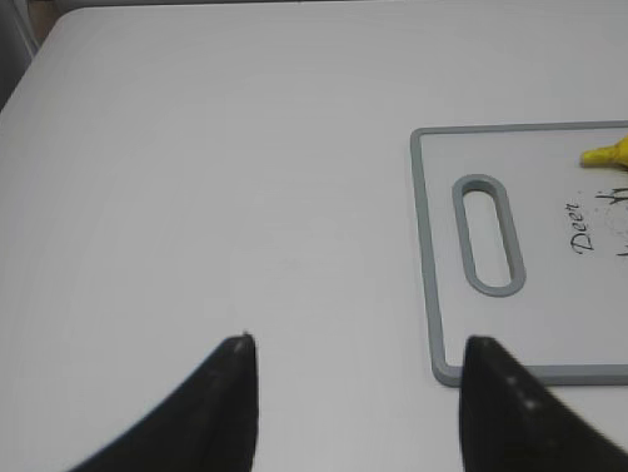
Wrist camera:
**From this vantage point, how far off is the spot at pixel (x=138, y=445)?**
8.2 cm

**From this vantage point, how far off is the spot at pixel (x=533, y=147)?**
48.9 cm

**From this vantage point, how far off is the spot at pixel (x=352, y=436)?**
36.0 cm

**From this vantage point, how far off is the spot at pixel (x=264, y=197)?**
49.1 cm

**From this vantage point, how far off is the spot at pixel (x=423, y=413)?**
36.3 cm

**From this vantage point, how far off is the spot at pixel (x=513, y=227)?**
43.8 cm

